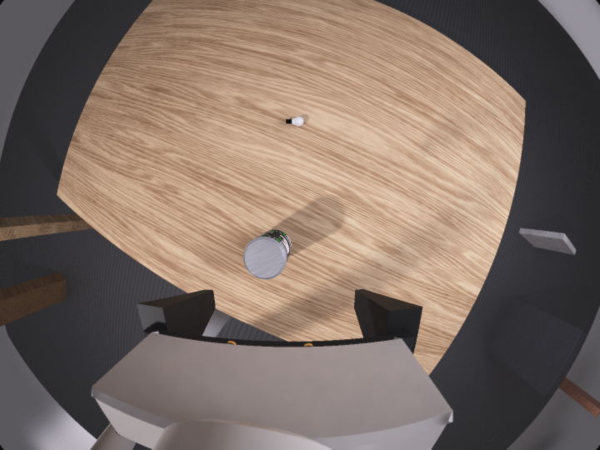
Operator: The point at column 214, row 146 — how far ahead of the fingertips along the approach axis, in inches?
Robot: 12 inches.
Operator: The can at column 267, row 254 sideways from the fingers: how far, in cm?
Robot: Left by 4 centimetres.
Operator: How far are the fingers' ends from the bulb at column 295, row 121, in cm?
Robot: 36 centimetres.
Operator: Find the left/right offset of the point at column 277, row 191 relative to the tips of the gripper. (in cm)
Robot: Left by 3 centimetres.
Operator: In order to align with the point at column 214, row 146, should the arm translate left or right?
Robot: Left.
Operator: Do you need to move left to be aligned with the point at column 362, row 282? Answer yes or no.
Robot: No.
